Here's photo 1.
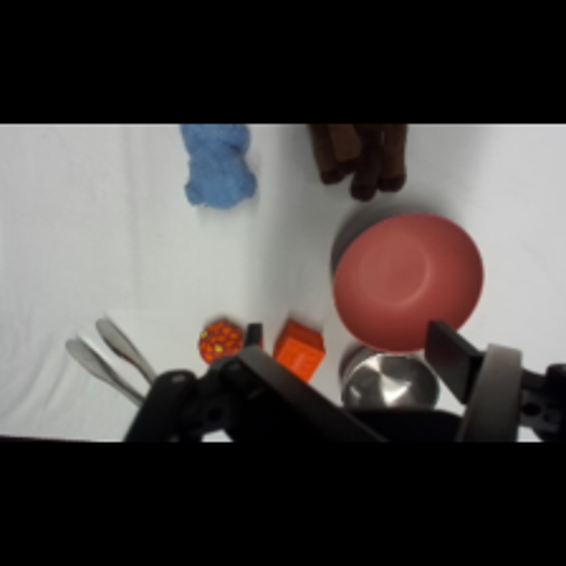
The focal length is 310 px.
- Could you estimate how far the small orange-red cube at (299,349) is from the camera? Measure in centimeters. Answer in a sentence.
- It's roughly 40.9 cm from the lens.
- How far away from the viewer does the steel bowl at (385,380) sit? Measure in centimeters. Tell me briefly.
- Somewhere near 47.3 cm.
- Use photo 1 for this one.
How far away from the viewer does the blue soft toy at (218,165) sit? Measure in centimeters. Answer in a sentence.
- Its depth is about 32.3 cm.
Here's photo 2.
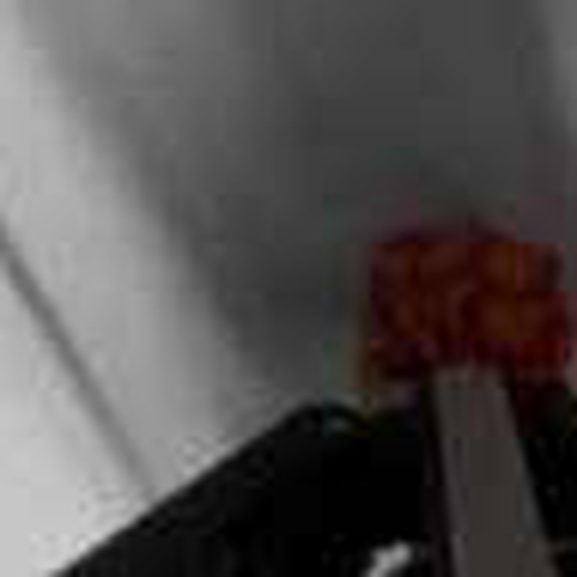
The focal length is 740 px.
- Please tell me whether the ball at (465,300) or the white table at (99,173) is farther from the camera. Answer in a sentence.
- The white table is farther.
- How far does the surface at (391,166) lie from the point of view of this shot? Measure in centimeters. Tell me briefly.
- 16.2 cm or so.
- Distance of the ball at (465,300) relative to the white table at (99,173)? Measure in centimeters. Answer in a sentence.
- The distance is about 8.6 cm.
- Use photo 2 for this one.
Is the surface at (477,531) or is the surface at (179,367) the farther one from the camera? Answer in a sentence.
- It's the surface at (179,367).
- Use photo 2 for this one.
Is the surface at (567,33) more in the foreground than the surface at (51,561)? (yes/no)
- yes
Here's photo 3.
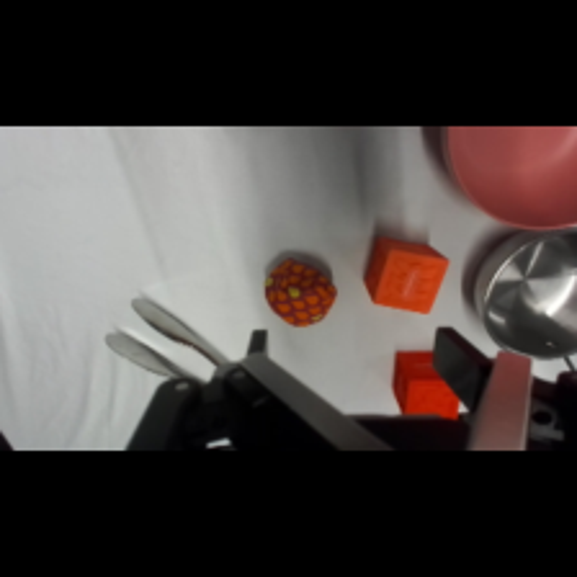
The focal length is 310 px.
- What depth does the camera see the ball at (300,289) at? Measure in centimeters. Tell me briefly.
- About 30.2 cm from the camera.
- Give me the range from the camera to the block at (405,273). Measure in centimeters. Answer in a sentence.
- It's 28.9 cm away.
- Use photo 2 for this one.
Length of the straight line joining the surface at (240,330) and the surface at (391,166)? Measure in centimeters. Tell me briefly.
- 5.3 cm
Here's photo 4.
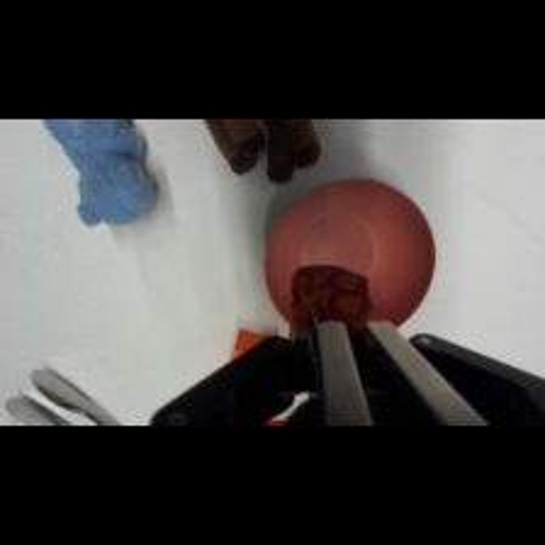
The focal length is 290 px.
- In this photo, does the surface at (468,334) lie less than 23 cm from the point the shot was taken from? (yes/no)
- no
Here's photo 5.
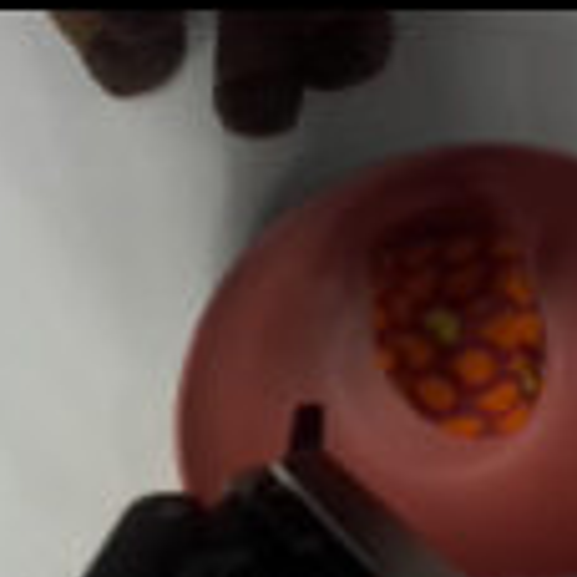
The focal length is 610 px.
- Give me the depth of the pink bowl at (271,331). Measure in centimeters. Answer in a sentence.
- That's 20.6 cm.
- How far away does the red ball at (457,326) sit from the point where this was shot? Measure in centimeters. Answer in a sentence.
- It's about 18.3 cm away.
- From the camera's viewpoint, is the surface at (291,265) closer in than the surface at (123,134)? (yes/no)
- yes
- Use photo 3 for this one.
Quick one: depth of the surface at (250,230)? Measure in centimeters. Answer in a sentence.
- I'd say 32.5 cm.
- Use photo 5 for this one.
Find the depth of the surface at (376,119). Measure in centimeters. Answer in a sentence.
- The surface at (376,119) sits about 21.5 cm away.
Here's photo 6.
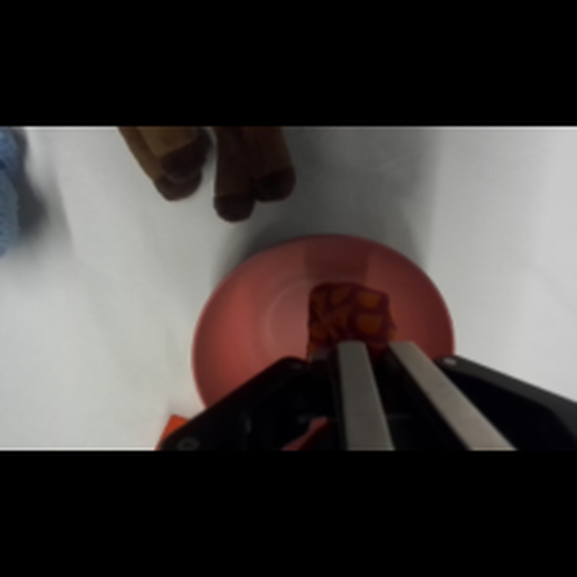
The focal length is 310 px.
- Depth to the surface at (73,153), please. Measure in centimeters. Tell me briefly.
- Depth: 22.0 cm.
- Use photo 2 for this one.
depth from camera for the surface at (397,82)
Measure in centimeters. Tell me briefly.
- Approximately 15.5 cm.
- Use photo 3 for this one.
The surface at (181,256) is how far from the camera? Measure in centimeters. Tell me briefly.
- Around 33.9 cm.
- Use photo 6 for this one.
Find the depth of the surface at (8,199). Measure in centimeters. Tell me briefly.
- Estimated at 19.3 cm.
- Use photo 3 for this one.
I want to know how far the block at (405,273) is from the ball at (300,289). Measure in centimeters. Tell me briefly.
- Estimated: 9.9 cm.
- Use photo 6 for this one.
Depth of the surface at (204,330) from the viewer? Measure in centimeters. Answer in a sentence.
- The surface at (204,330) sits about 20.0 cm away.
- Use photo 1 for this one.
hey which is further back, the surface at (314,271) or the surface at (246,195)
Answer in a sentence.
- The surface at (314,271) is deeper.
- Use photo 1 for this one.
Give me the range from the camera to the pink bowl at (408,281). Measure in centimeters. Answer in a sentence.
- That's 41.9 cm.
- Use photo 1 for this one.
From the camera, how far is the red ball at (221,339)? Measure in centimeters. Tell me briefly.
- Close to 41.6 cm.
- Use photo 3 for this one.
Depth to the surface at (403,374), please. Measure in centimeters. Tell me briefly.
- Maybe 35.2 cm.
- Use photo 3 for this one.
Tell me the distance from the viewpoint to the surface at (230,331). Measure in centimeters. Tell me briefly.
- 37.1 cm from the camera.
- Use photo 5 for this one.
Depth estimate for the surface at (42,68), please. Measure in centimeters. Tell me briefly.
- About 21.9 cm.
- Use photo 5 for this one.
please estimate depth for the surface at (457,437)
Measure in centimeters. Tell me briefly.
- Depth: 23.7 cm.
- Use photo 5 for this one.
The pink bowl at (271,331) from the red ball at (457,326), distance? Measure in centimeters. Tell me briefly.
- Roughly 6.2 cm.
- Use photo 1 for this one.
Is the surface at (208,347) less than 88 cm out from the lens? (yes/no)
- yes
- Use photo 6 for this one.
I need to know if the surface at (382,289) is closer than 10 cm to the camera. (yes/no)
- no
